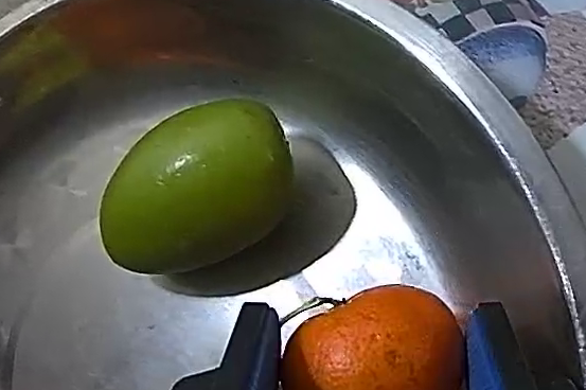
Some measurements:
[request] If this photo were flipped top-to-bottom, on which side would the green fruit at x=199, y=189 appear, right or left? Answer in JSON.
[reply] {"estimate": "left"}
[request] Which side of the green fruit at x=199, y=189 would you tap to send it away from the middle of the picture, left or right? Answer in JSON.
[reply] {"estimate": "right"}
